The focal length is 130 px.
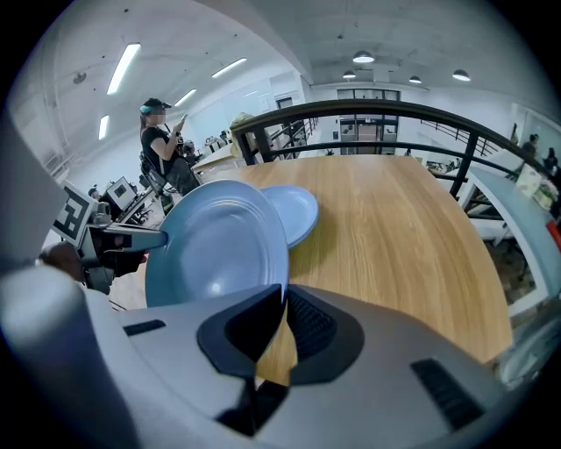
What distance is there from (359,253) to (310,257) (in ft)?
0.32

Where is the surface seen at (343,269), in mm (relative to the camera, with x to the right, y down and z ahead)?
(106, 91, 222)

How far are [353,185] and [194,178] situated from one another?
1.39 meters

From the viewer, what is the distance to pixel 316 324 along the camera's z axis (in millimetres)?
65

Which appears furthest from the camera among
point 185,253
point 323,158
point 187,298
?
point 323,158

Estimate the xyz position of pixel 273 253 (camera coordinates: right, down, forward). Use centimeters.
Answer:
(-1.2, 3.5, 13.2)

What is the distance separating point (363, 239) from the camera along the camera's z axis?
252 mm

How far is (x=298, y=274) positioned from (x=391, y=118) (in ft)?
25.58

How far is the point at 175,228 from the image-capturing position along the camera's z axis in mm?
175

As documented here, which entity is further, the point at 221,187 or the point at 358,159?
the point at 358,159

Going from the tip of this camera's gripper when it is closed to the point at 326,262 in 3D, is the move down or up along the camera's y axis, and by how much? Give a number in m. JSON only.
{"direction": "down", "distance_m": 0.029}

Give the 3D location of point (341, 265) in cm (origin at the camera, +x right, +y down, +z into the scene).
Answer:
(10.5, 8.5, 22.8)

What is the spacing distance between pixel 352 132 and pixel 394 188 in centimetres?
696.3

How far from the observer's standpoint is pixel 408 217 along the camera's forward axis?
0.834 feet

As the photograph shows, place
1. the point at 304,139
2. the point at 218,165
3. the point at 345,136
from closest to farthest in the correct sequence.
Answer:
the point at 218,165, the point at 304,139, the point at 345,136

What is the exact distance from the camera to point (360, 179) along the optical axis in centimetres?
40.6

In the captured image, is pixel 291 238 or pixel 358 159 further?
pixel 358 159

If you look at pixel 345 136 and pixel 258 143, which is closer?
pixel 258 143

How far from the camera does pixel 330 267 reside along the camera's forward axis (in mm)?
230

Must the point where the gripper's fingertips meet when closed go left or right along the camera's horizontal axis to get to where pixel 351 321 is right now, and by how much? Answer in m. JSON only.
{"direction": "right", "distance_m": 0.039}

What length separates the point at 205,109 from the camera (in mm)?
3816

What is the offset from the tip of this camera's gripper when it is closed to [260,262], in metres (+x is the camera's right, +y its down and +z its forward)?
(-0.020, -0.006, 0.033)

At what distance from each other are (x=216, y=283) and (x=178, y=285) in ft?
0.23

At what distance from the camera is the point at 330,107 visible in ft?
1.66

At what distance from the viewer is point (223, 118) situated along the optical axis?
4094mm

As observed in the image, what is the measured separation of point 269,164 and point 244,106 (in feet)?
16.68

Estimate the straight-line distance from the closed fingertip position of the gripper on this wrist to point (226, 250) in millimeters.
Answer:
83
